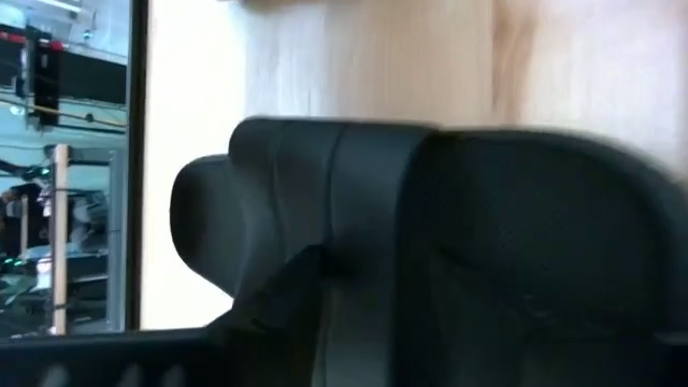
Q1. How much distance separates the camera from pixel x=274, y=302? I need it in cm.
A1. Roughly 7.1 cm.

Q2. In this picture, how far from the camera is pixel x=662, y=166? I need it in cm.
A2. About 8.0 cm.

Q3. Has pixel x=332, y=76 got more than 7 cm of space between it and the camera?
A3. Yes.

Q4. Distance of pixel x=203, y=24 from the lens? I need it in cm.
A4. Looks like 28.4 cm.

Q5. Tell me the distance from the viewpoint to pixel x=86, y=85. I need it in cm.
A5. About 241.9 cm.

